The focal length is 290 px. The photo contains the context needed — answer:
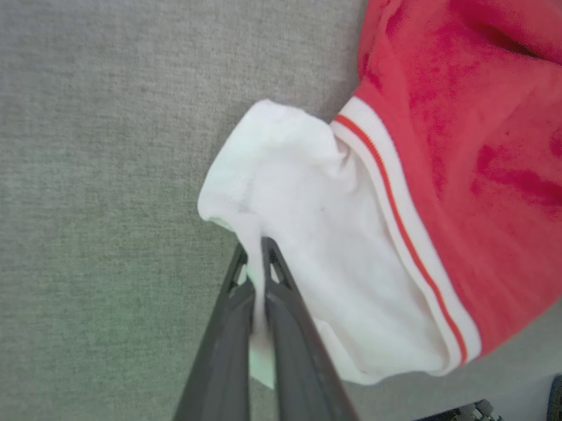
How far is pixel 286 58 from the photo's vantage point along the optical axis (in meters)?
0.121

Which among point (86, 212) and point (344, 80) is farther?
point (344, 80)

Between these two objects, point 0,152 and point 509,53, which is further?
point 509,53

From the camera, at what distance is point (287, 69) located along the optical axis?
0.122 metres

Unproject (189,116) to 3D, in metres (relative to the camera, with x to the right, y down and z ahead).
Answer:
(-0.035, -0.036, 0.109)

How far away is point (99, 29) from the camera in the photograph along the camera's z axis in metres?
0.097

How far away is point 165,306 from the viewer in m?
0.115

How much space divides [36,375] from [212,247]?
0.082 m

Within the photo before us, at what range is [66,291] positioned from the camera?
0.101 meters

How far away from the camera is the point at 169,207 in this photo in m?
0.110

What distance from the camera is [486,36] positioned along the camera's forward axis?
0.153m

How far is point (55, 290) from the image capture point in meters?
0.100

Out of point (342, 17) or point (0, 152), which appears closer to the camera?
point (0, 152)

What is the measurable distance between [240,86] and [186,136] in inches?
1.20

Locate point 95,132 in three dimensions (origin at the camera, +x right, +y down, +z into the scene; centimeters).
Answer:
(-6.6, -2.8, 9.9)

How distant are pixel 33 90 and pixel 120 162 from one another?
37mm

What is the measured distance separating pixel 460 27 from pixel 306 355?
18.1cm
